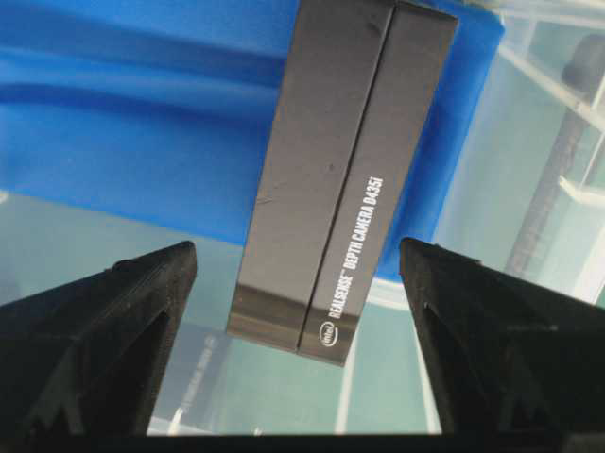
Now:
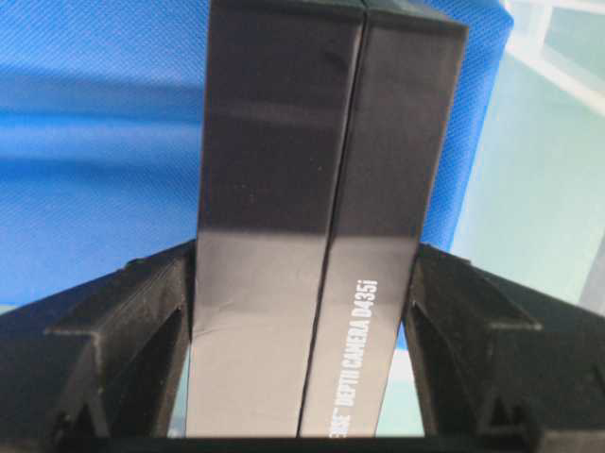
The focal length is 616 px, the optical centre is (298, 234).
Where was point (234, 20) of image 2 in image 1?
out of view
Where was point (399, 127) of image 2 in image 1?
[407, 68]
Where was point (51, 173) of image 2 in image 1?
[153, 111]
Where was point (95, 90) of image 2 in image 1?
[196, 52]
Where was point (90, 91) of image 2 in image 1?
[192, 52]
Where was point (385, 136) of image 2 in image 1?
[399, 72]
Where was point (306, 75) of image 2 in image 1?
[356, 30]
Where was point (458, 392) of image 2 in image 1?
on the gripper
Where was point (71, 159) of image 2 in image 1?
[170, 102]
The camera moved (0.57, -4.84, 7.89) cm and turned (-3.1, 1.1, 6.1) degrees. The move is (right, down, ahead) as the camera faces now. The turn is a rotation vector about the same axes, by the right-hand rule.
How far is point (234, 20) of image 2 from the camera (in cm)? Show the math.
Same point in image 1: out of view, so can't triangulate
Estimated depth ~ 11.4 cm
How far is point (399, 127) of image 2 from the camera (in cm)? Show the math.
Same point in image 1: (407, 68)
Lens distortion: small
With the camera's turn undone = (407, 68) rotated by (3.1, -1.1, -6.1) degrees = (376, 22)
Shift in y = 22 - 127 = -105 px
Pixels from centre = 22 - 234 = -212 px
Depth = (focal length * move down - pixels from centre * move ahead) / shift = (616 * (-4.84) - (-212) * 7.89) / (-105) = (-2981.44 - (-1672.68)) / (-105) = -1308.76 / (-105) = 12.5 cm
